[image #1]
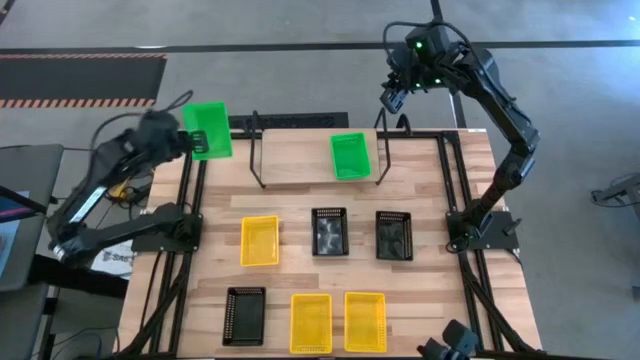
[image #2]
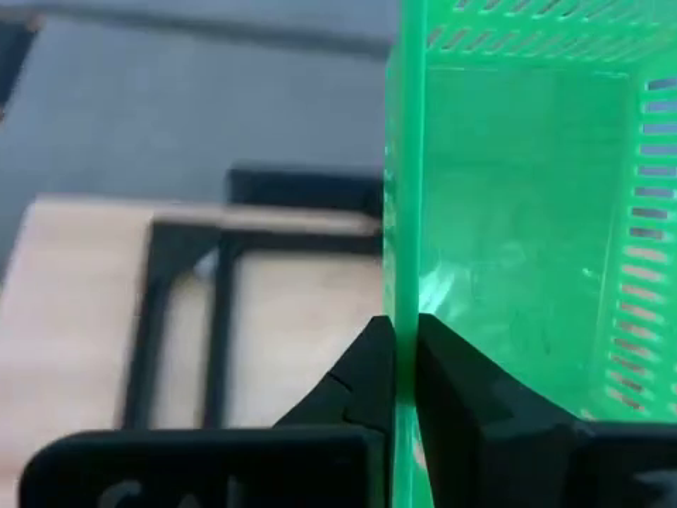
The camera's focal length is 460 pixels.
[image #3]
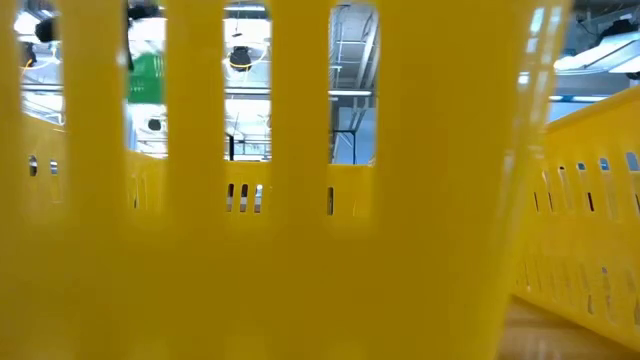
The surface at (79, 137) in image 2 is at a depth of 1.5m.
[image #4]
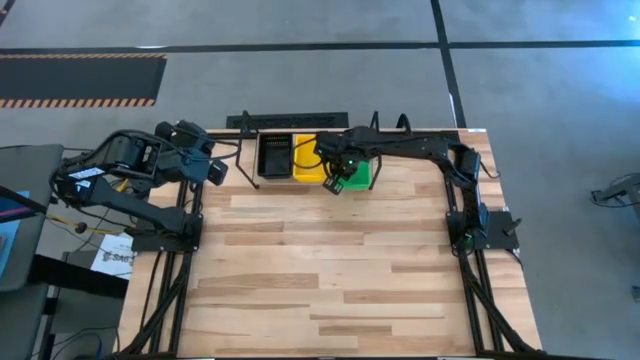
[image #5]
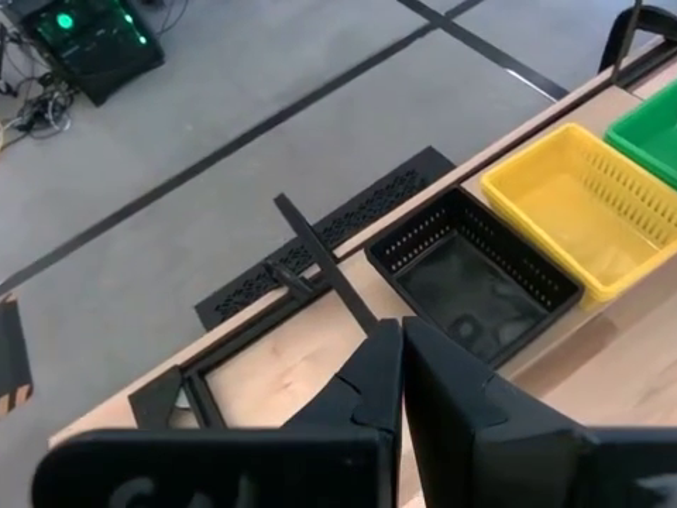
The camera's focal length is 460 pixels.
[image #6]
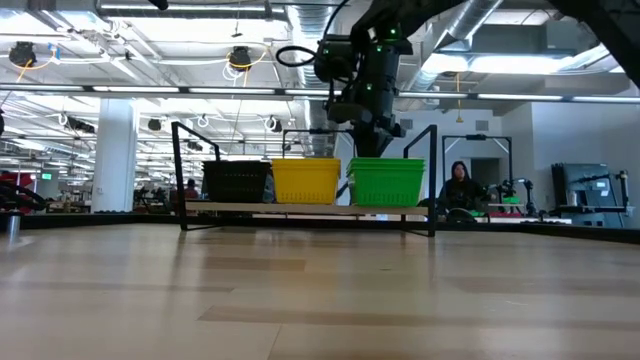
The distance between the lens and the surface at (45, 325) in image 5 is 1.8m.
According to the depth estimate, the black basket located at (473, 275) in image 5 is 0.4m from the camera.
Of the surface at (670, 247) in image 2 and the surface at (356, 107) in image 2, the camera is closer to the surface at (670, 247) in image 2.
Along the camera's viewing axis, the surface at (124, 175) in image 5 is 2.1m out.
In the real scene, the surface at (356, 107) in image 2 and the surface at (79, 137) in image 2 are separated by 0.9m, point to point.
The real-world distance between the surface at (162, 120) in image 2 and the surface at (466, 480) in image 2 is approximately 1.7m.
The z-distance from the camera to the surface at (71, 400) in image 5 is 1.6m.
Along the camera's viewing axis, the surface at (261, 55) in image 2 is 1.7m out.
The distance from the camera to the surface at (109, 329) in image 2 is 0.4m.
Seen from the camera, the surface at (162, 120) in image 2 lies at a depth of 1.5m.
